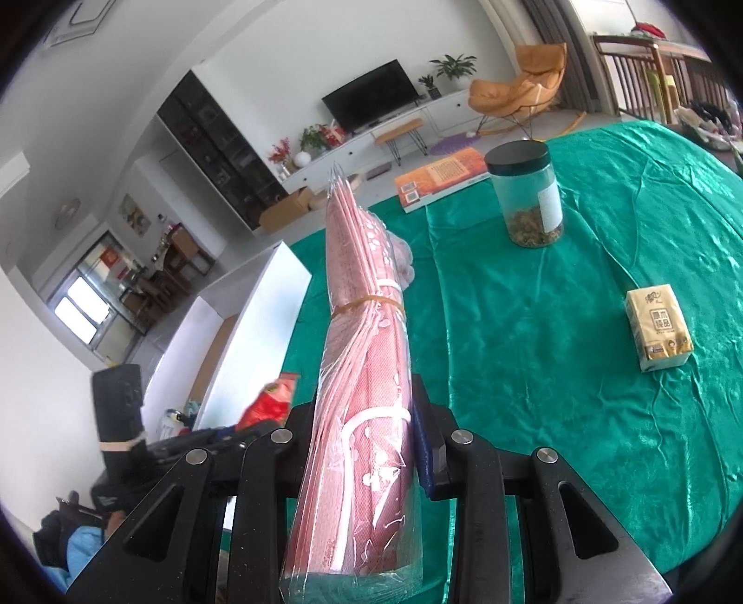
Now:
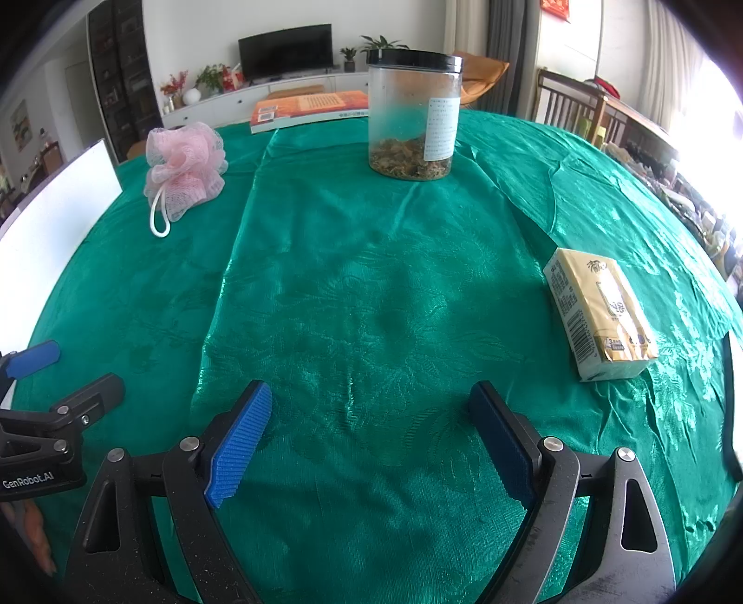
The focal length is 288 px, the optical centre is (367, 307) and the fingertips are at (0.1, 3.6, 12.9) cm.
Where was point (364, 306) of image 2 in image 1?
[529, 347]
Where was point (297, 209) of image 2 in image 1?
[476, 287]
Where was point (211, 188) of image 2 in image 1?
[408, 277]
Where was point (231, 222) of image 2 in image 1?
[435, 302]
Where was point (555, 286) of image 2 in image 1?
[629, 315]
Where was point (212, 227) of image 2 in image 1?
[423, 307]
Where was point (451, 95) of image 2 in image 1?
[549, 183]
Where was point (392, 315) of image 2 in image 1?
[543, 349]
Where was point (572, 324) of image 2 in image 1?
[636, 338]
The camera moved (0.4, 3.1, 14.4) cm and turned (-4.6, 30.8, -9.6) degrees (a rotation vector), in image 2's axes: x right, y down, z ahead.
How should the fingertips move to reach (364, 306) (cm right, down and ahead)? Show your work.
Match in image 1: (529, 347)
Lens distortion: too large to triangulate
Depth by eye ≈ 15.0 cm
Right of the camera = (x − centre x) × depth ÷ focal length = (364 − 367) × 15.0 ÷ 288 = -0.2 cm
Down from the camera = (y − centre y) × depth ÷ focal length = (306 − 307) × 15.0 ÷ 288 = -0.1 cm
From the fingertips = (right, down, depth) − fingertips = (-0.2, -0.1, 15.0) − (0.1, 3.6, 12.9) = (-0.3, -3.7, 2.1) cm
Between the fingers? no
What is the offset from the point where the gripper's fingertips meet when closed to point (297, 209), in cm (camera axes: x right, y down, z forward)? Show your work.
Match in image 1: (476, 287)
Lens distortion: too large to triangulate
Depth by eye ≈ 21.1 cm
Right of the camera ≈ -5.5 cm
Down from the camera ≈ -7.7 cm
From the fingertips = (right, down, depth) − fingertips = (-5.5, -7.7, 21.1) − (0.1, 3.6, 12.9) = (-5.6, -11.3, 8.2) cm
Between the fingers? no
